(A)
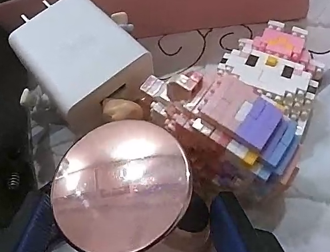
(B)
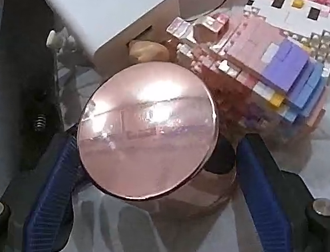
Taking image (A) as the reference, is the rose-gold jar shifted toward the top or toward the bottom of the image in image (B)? toward the top
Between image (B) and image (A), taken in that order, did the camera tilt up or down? up
